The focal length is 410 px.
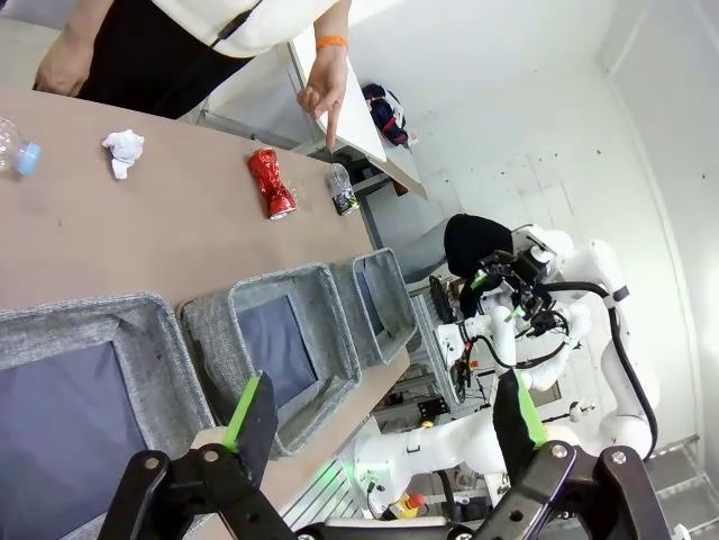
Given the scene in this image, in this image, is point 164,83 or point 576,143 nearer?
point 164,83

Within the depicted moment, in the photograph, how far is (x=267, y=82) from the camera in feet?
6.924

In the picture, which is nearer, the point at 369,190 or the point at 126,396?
the point at 126,396

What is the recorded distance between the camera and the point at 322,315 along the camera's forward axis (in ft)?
2.326

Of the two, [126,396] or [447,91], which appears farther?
[447,91]

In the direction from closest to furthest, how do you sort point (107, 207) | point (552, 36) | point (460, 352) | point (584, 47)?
point (107, 207), point (460, 352), point (552, 36), point (584, 47)

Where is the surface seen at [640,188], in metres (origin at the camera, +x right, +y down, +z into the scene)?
(2.356, -0.736, 2.837)

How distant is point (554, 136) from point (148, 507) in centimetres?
363.5

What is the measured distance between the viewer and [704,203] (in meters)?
2.016

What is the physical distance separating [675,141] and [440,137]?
6.490 feet

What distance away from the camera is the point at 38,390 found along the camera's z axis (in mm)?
274

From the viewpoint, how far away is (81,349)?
33.1cm

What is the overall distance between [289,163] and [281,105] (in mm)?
1823

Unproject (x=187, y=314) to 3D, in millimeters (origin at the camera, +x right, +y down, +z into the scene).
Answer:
(-210, 47, 459)

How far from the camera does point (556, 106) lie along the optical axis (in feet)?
9.848

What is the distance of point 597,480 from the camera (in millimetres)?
83

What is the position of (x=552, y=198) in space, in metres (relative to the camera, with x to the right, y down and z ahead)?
(1.598, -0.647, 3.147)

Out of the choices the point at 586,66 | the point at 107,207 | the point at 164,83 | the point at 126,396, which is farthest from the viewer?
the point at 586,66

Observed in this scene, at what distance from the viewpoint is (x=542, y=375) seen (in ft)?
5.801

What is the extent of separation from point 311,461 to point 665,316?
3582 mm

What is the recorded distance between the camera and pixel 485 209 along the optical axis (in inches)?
132.47

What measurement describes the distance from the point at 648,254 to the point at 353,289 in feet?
10.683

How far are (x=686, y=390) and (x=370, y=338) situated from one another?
12.600 ft
